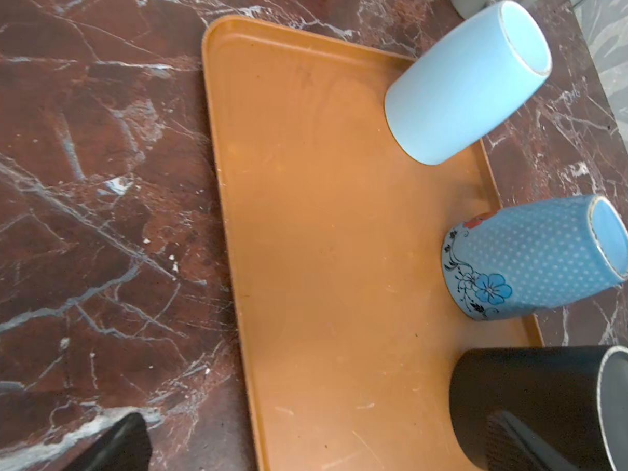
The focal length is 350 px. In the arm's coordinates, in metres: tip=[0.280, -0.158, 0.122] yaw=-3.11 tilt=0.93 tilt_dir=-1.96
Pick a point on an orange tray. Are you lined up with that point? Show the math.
Orange tray: at (355, 331)
Going straight down, the gripper lands at: (212, 405)
Error right in the picture ≈ 0.090 m
Error up in the picture ≈ 0.039 m
Picture right, in the arm's axes = (cos(yaw), sin(yaw)) = (cos(-3.11), sin(-3.11)) = (-1.000, -0.032)
Picture up, in the arm's axes = (-sin(yaw), cos(yaw)) = (0.032, -1.000)
Move = error right × picture right + error up × picture up = 0.090 × (-1.000, -0.032) + 0.039 × (0.032, -1.000) = (-0.089, -0.042) m
Goal = tip + move = (0.280, -0.158) + (-0.089, -0.042) = (0.191, -0.200) m
Length of the move = √((-0.089)² + (-0.042)²) = 0.098 m
Lined up (within 0.02 m)? 0.098 ≥ 0.02, so no
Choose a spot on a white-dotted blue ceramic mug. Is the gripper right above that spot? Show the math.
White-dotted blue ceramic mug: at (538, 255)
Going straight down, the gripper lands at: (212, 405)
Error right in the picture ≈ 0.184 m
Error up in the picture ≈ 0.082 m
Picture right, in the arm's axes = (cos(yaw), sin(yaw)) = (cos(-3.11), sin(-3.11)) = (-1.000, -0.032)
Picture up, in the arm's axes = (-sin(yaw), cos(yaw)) = (0.032, -1.000)
Move = error right × picture right + error up × picture up = 0.184 × (-1.000, -0.032) + 0.082 × (0.032, -1.000) = (-0.181, -0.088) m
Goal = tip + move = (0.280, -0.158) + (-0.181, -0.088) = (0.099, -0.246) m
Length of the move = √((-0.181)² + (-0.088)²) = 0.201 m
Lined up (within 0.02 m)? 0.201 ≥ 0.02, so no
